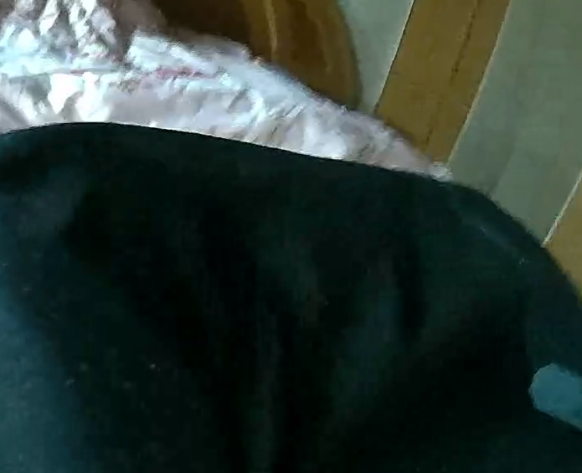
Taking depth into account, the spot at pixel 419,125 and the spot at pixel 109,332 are 209 centimeters apart.
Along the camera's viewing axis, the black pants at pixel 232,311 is 17 centimeters out.
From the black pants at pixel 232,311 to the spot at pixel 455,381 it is 10 centimeters.
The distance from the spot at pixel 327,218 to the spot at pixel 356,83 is 203 centimeters.
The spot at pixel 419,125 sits 206 centimeters from the camera.
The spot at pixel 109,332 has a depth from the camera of 11 centimeters.
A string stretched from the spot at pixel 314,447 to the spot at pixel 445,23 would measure 211 centimeters.
